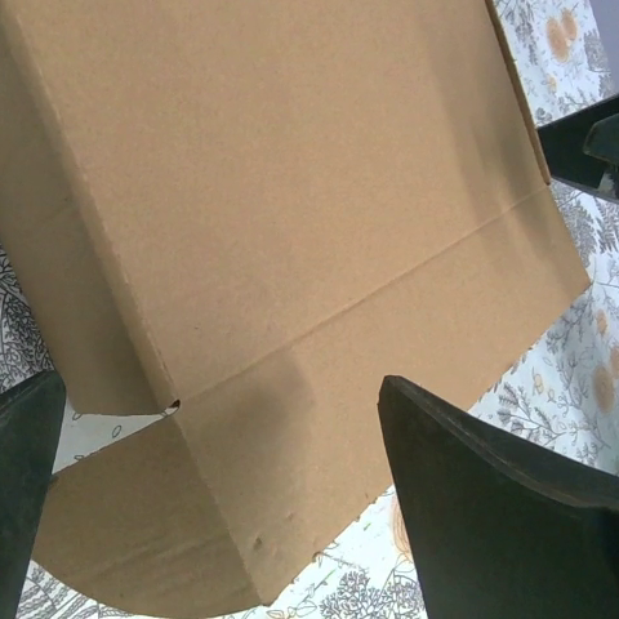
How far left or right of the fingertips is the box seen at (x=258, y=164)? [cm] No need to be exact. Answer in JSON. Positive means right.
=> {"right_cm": 1}
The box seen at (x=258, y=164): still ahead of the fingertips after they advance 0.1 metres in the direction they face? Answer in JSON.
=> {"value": false}
